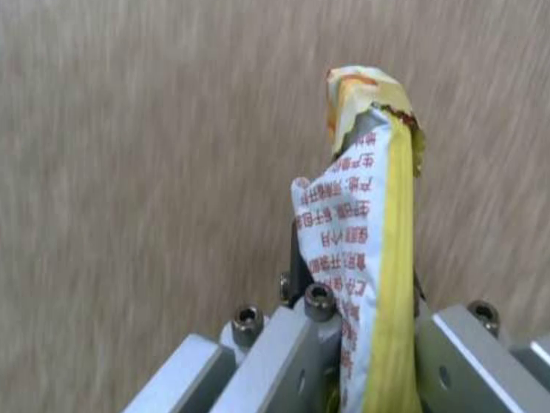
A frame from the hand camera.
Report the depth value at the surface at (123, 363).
Around 137 millimetres
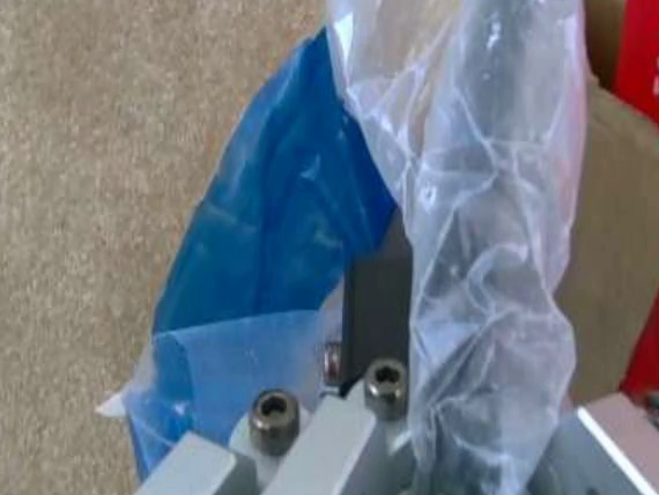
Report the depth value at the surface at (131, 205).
Around 423 millimetres
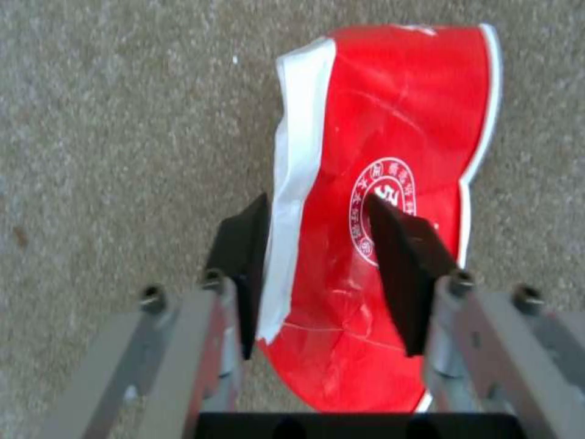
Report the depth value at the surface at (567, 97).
Around 161 millimetres
